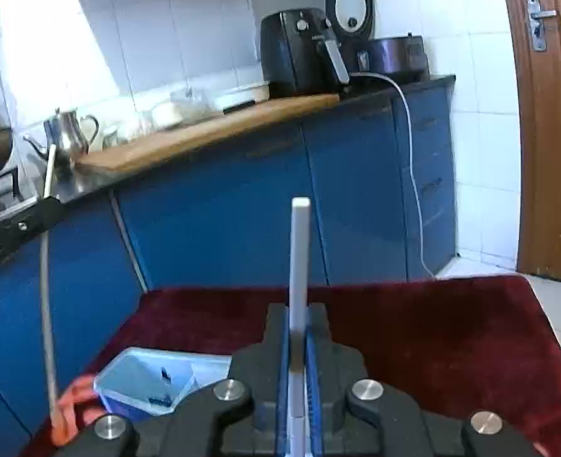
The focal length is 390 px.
Question: What's the z-distance of the black air fryer near (x=291, y=48) from the camera? (in cm) Reply in plain English.
Answer: 107.1 cm from the camera.

Question: Estimate the camera's range to point (x=143, y=4). (in cm) Reply in plain English.
Answer: I'd estimate 104.0 cm.

Question: Depth reading at the dark red cloth near (x=450, y=346)? (in cm) Reply in plain English.
Answer: That's 37.9 cm.

Question: Can you measure the steel kettle near (x=70, y=131) to the light blue tray near (x=146, y=377)? (in cm) Reply in plain English.
Answer: Best guess: 84.4 cm.

Question: Find the distance between the steel kettle near (x=70, y=131) and the camera. (in cm) Reply in plain English.
Answer: I'd estimate 91.4 cm.

Question: Is point (x=200, y=2) nearer to the point the photo was taken from than the light blue tray near (x=146, y=377)? Write 1 for yes and 0 for no.
Answer: 0

